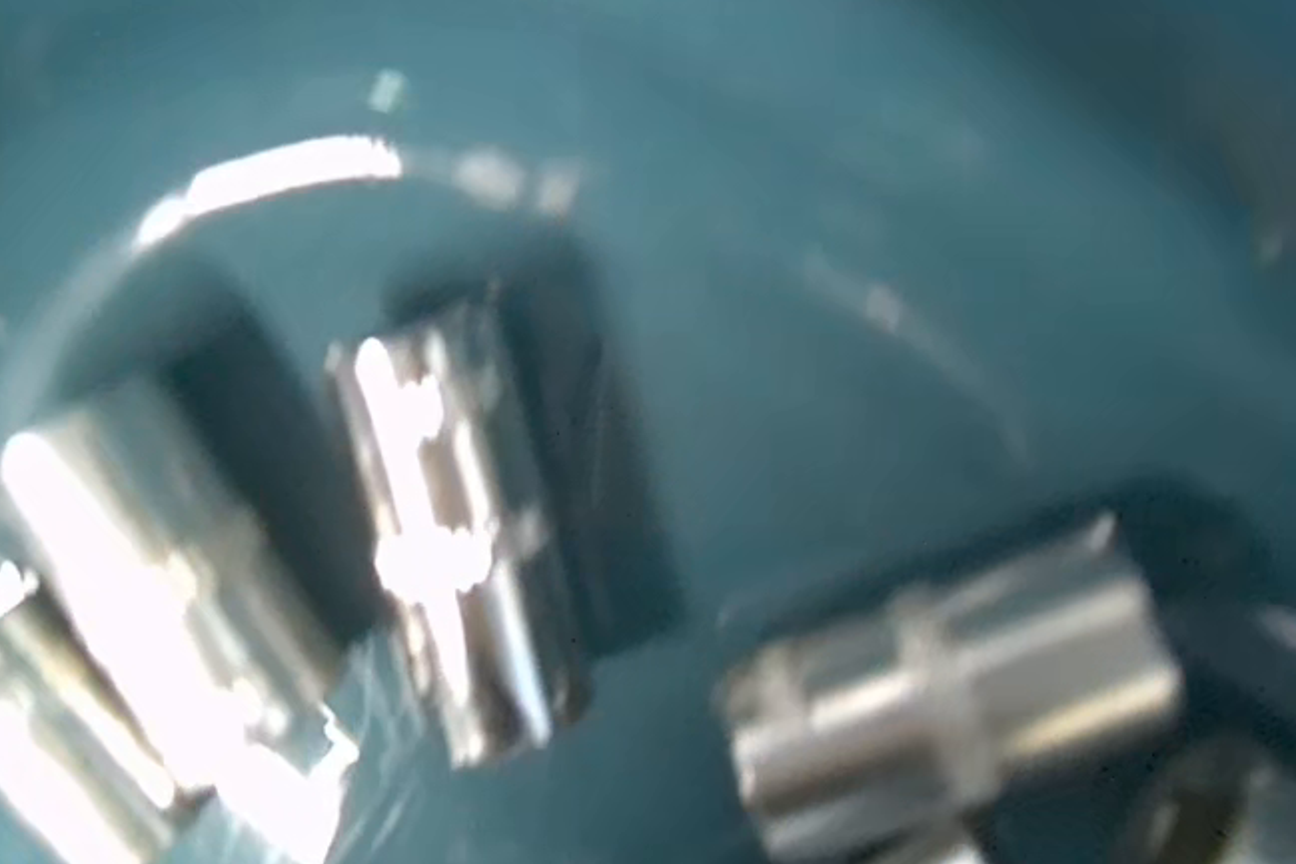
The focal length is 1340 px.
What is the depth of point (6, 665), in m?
0.09
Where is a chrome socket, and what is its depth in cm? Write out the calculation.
Location: (985, 685)
Opposite edges: (737, 781), (1156, 613)
Apparent size = √((1156 - 737)² + (781 - 613)²) = 451 px
True size ≈ 2.8 cm
Depth = focal length · true size / apparent size = 1340 · 2.8 / 451 = 8.3 cm
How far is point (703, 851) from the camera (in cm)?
9.5
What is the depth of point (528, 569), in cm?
8.6
